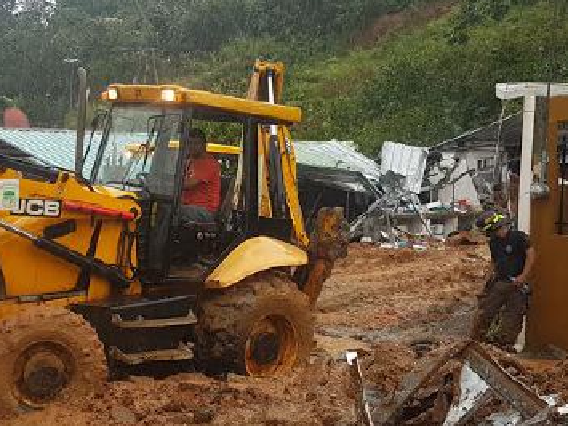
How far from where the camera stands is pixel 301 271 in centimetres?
893

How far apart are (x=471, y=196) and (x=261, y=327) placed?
16356 mm

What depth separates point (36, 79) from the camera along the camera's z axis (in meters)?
40.8

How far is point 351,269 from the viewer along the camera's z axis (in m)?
18.1

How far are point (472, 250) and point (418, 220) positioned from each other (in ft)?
9.91

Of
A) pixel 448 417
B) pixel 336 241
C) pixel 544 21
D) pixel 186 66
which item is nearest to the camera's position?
pixel 448 417

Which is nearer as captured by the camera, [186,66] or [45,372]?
[45,372]

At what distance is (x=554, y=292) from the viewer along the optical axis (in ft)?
32.7

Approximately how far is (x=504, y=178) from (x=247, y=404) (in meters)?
15.5

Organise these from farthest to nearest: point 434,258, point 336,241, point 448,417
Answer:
point 434,258
point 336,241
point 448,417

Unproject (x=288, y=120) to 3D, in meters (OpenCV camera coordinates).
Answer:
(0.04, -0.82, 8.44)

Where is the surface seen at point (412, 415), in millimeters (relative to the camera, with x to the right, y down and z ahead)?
(732, 1166, 5566)

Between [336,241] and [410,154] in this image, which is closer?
[336,241]

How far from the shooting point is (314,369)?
8.36 metres

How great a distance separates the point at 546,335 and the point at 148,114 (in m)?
4.92

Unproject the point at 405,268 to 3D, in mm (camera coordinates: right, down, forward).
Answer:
(2181, 995, 17395)

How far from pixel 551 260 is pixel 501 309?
0.72 metres

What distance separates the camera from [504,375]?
16.5ft

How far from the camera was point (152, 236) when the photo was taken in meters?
7.70

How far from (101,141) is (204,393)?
244cm

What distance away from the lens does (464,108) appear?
2812 centimetres

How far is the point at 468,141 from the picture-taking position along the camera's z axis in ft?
78.0
